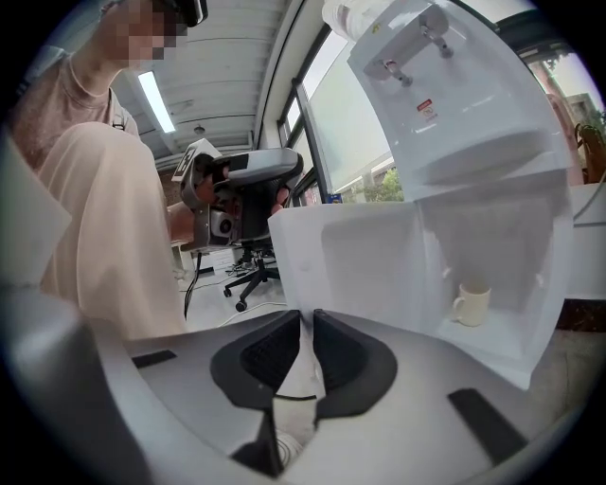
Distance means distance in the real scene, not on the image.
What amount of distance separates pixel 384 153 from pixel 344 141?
0.47m

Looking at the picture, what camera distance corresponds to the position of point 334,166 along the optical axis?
4.441 ft

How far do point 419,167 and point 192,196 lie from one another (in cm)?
33.5

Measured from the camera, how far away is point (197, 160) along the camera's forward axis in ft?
0.45

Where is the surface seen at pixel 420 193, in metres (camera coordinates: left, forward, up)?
(-0.207, 0.213, 0.087)

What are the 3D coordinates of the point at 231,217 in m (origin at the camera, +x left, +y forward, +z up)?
(0.094, 0.169, 0.031)

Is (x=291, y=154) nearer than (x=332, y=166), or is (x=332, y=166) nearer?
(x=291, y=154)

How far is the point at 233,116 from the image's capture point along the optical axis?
205.2 cm

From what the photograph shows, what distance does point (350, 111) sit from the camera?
0.94m

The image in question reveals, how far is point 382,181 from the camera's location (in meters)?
0.94

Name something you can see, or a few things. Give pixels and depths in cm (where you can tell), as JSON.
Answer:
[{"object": "pale mug", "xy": [471, 306]}, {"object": "white panel", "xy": [354, 260], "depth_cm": 12.8}, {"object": "water dispenser", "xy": [454, 103]}]

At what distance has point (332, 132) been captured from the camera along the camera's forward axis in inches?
47.96

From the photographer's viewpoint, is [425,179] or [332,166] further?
[332,166]

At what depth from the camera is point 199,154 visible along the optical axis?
131 mm

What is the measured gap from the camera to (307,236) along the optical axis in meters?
0.11

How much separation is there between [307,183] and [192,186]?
182.5 cm

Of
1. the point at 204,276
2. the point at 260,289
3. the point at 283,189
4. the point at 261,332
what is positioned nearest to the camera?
the point at 261,332
